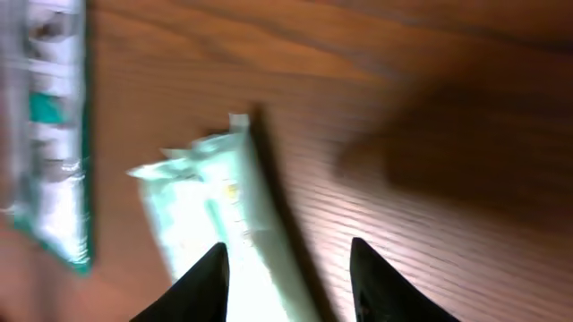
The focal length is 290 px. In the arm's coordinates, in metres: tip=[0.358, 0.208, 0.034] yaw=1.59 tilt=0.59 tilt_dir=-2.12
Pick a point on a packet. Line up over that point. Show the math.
Packet: at (206, 196)
Spot straight below the gripper: (331, 226)
Error right in the picture: about -0.054 m
Error up in the picture: about 0.012 m
Picture right, in the arm's axes = (cos(yaw), sin(yaw)) = (cos(1.59), sin(1.59)) = (-0.019, 1.000)
Picture up, in the arm's axes = (-sin(yaw), cos(yaw)) = (-1.000, -0.019)
Move = error right * picture right + error up * picture up = -0.054 * (-0.019, 1.000) + 0.012 * (-1.000, -0.019) = (-0.011, -0.054) m
Goal = tip + move = (0.358, 0.208) + (-0.011, -0.054) = (0.347, 0.154) m
Distance to move = sqrt((-0.011)^2 + (-0.054)^2) = 0.055 m
Lined up before the move (within 0.02 m)? 0.055 >= 0.02, so no
